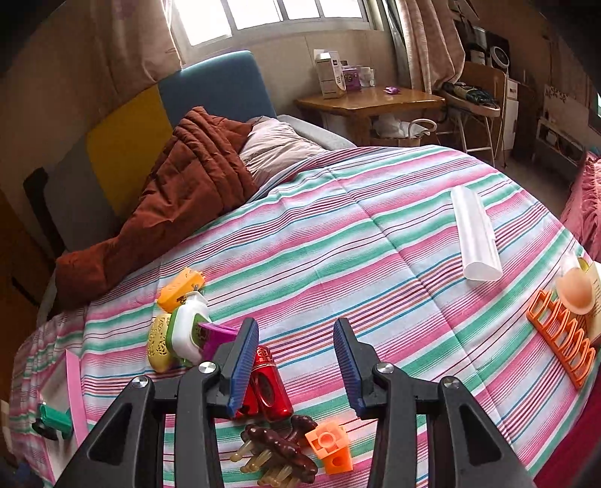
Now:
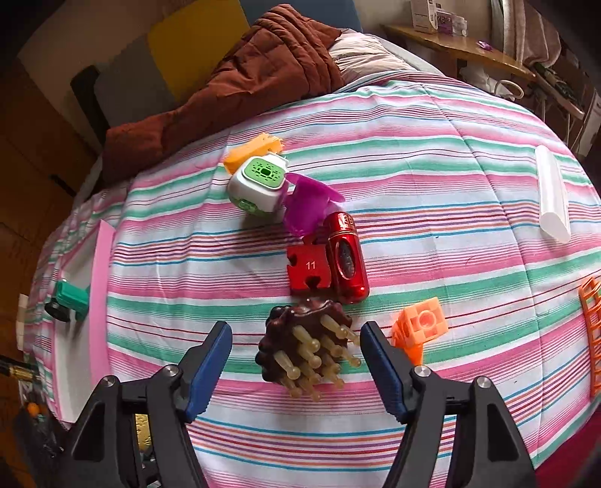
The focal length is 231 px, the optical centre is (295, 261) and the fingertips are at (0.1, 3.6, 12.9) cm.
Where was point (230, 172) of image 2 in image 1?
[164, 310]
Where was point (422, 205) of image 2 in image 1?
[334, 313]
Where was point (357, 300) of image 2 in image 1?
[284, 419]
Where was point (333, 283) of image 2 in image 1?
[260, 410]
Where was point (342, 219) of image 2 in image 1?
[257, 354]
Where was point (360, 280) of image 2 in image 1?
[281, 404]
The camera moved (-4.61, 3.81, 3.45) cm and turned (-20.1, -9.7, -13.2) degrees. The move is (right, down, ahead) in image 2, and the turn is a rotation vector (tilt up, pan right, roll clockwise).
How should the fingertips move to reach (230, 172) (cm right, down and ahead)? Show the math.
Match in image 1: (164, 310)
Lens distortion: too large to triangulate
Depth ≈ 25.5 cm
Right of the camera ≈ -7.9 cm
Down from the camera ≈ -10.8 cm
From the fingertips = (right, down, depth) − fingertips = (-7.9, -10.8, 25.5) − (0.1, 3.6, 12.9) = (-8.0, -14.4, 12.6) cm
Would closing now pinch that exact spot? no
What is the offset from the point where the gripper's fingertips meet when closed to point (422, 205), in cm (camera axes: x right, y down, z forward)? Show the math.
Match in image 1: (334, 313)
Lens distortion: too large to triangulate
Depth ≈ 18.8 cm
Right of the camera ≈ 11.9 cm
Down from the camera ≈ -5.3 cm
From the fingertips = (right, down, depth) − fingertips = (11.9, -5.3, 18.8) − (0.1, 3.6, 12.9) = (11.8, -8.9, 5.9) cm
Would closing now pinch that exact spot? no
